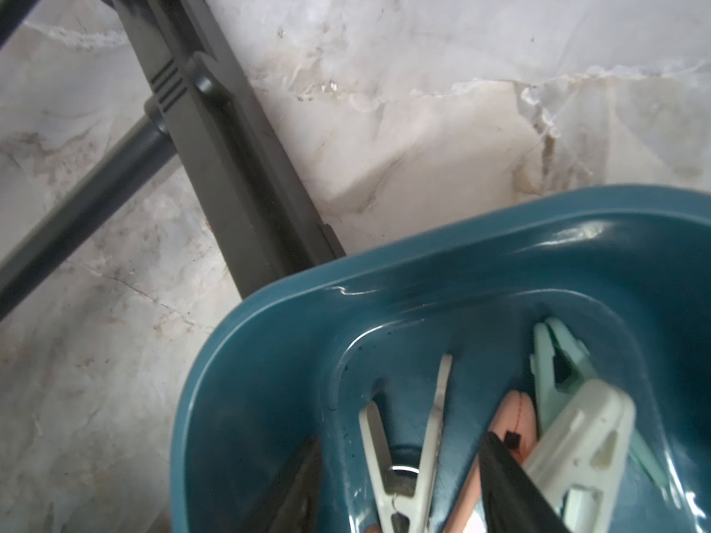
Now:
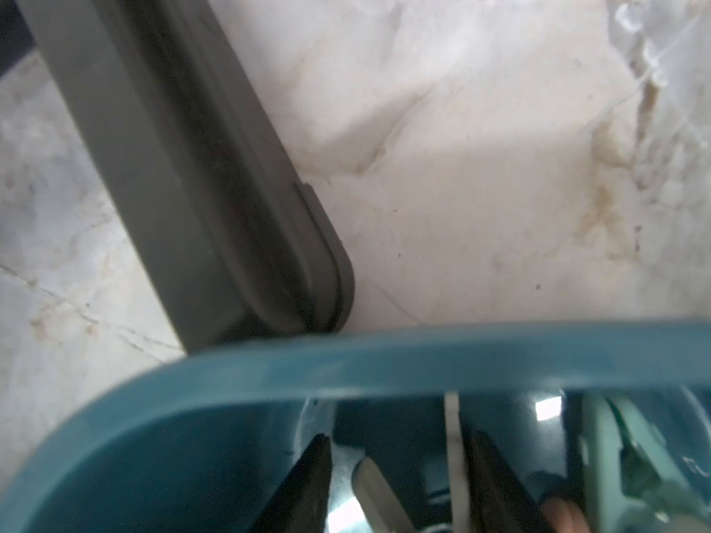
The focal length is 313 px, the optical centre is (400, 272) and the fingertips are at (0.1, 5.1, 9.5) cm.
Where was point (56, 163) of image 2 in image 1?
[173, 222]
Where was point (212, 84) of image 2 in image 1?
[269, 169]
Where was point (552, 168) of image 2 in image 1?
[486, 198]
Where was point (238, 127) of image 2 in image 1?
[283, 192]
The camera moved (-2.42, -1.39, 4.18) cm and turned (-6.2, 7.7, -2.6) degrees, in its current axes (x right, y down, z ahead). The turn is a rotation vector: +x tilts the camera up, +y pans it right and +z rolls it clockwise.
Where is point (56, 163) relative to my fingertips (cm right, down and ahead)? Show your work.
In image 1: (173, 222)
Lens distortion: small
Without the rotation = (173, 222) rotated by (6.2, -7.7, 2.6) degrees = (97, 165)
Parallax in x = 97 - 56 = 41 px
Pixels from centre = 97 - 400 = -303 px
Depth = (focal length × move right - pixels from centre × move ahead) / parallax = (313 × (-2.42) - (-303) × 4.18) / 41 = (-757.46 - (-1266.54)) / 41 = 509.08 / 41 = 12.4 cm
Right of the camera ≈ -13.7 cm
Down from the camera ≈ -4.1 cm
From the fingertips = (right, down, depth) - fingertips = (-13.7, -4.1, 12.4) - (0.1, 5.1, 9.5) = (-13.8, -9.2, 2.9) cm
Would the fingertips close on that exact spot? no
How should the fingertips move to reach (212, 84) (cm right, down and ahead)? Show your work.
In image 1: (269, 169)
Lens distortion: small
Without the rotation = (269, 169) rotated by (6.2, -7.7, 2.6) degrees = (215, 113)
Parallax in y = 113 - 84 = 29 px
Pixels from centre = 113 - 272 = -159 px
Depth = (focal length × move down - pixels from centre × move ahead) / parallax = (313 × (-1.39) - (-159) × 4.18) / 29 = (-435.07 - (-664.62)) / 29 = 229.55 / 29 = 7.9 cm
Right of the camera ≈ -4.8 cm
Down from the camera ≈ -4.5 cm
From the fingertips = (right, down, depth) - fingertips = (-4.8, -4.5, 7.9) - (0.1, 5.1, 9.5) = (-4.9, -9.6, -1.6) cm
Would the fingertips close on that exact spot? no
